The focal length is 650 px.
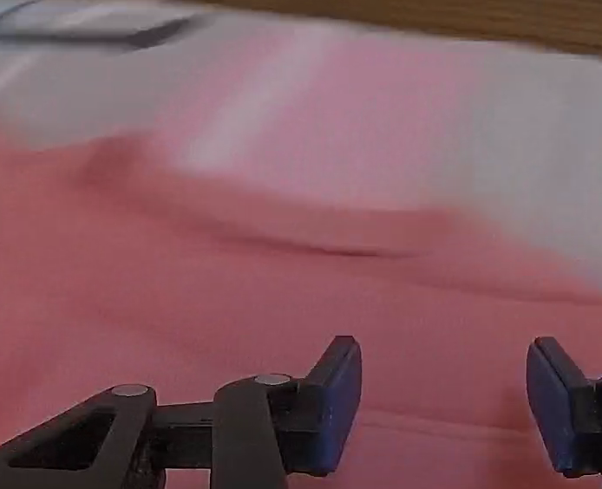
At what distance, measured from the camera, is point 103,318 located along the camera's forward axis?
0.243 metres

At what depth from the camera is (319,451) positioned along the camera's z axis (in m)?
0.097

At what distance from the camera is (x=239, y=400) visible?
95 mm

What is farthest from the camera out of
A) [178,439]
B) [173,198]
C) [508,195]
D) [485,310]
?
[173,198]

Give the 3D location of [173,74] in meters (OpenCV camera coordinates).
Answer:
(-0.081, -0.101, 0.381)

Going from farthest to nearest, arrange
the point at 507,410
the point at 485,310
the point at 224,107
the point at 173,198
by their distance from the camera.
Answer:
the point at 224,107
the point at 173,198
the point at 485,310
the point at 507,410

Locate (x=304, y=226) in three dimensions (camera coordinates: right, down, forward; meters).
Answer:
(0.001, -0.007, 0.256)

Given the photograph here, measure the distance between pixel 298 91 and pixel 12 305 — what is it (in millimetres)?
182

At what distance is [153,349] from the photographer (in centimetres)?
22.5

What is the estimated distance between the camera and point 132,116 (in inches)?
13.91

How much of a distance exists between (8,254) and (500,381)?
223 mm

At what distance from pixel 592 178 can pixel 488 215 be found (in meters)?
0.051

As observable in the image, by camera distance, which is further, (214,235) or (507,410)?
(214,235)

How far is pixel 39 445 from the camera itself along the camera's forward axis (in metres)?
0.082

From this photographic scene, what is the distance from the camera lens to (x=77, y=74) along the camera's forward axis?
16.14 inches

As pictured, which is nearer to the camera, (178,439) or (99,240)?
(178,439)

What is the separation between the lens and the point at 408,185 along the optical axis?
0.866 feet

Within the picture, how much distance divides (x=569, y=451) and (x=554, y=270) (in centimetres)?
12.8

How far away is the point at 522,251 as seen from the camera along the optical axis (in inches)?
8.60

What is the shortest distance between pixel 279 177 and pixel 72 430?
0.681 ft

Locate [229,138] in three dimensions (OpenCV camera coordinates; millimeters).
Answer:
(-36, -52, 318)

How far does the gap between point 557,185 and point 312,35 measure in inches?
7.97

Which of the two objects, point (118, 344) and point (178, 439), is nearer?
point (178, 439)
